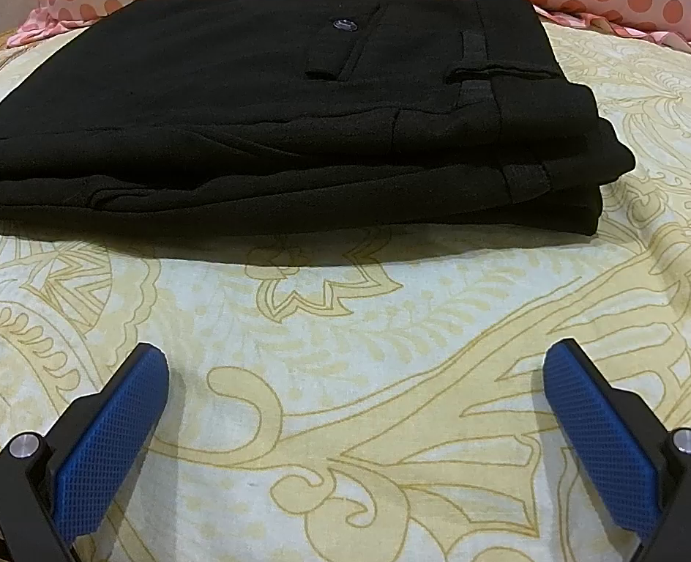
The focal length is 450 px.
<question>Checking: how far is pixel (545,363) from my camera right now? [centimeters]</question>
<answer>11.3 cm</answer>
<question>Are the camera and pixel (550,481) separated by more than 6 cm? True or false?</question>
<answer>true</answer>
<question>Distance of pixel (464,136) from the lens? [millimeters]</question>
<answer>135 mm</answer>
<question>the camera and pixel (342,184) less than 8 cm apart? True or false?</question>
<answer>false</answer>
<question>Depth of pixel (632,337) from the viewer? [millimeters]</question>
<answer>123 mm</answer>
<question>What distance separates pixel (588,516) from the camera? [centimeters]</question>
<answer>9.1 cm</answer>
